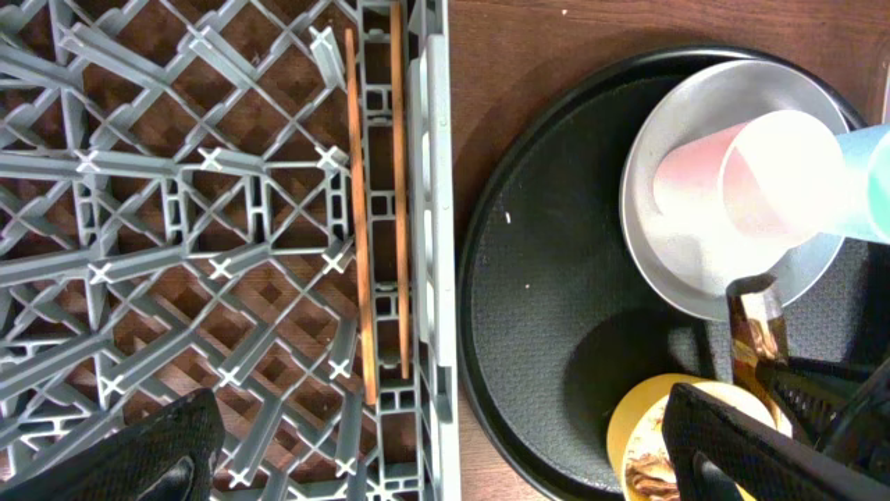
Question: side-to-side offset of the pink cup from fingertips
Answer: right 17.1cm

Question: Please report the left/right offset of the round tray at <573, 333> from the gripper.
Answer: right 9.6cm

Question: 9cm forward along the gripper axis — would that still leave it short of the round tray at <573, 333>?
Answer: yes

Question: how far do I still have to push forward to be even with the pink cup
Answer: 17.9cm

